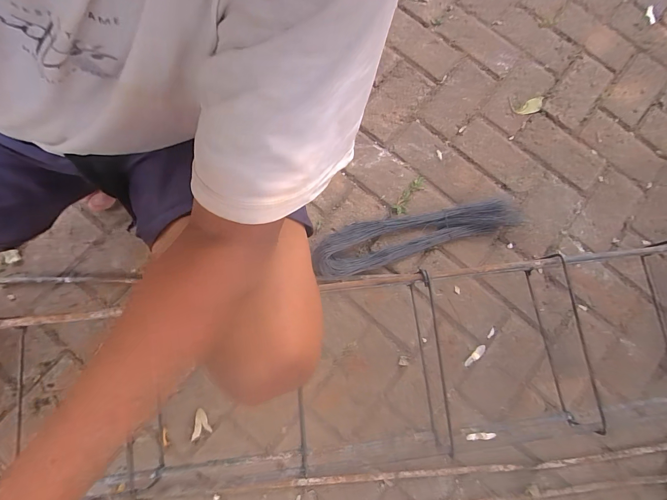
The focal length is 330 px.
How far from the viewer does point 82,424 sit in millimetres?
210

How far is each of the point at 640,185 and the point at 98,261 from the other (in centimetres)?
110.0

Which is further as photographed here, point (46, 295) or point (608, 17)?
point (608, 17)

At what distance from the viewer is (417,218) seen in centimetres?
70.2

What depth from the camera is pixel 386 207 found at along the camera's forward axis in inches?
28.09

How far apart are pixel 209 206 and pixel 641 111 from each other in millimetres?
904

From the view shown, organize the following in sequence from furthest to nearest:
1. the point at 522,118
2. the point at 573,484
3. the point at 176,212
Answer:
the point at 522,118 → the point at 573,484 → the point at 176,212

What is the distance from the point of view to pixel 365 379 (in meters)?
0.655

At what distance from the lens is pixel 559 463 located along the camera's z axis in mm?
622

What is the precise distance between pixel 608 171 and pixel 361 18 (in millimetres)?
779

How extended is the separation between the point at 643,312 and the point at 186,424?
2.880ft

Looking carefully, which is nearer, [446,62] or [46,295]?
[46,295]

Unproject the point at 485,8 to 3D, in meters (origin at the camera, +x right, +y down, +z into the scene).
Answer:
(0.351, -0.560, 0.775)

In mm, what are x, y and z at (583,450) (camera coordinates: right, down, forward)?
(471, 377, 630)

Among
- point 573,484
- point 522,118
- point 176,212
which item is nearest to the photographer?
point 176,212

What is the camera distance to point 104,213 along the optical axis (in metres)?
0.667

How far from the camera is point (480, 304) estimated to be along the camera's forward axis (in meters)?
0.678

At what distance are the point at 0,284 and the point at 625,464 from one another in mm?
1234

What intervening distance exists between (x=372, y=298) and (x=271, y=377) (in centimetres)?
40.8

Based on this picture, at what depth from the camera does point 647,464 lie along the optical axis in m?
0.622

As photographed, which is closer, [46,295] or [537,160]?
[46,295]

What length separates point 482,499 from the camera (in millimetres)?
611

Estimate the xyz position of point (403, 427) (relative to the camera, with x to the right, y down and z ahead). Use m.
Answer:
(0.133, 0.336, 0.632)
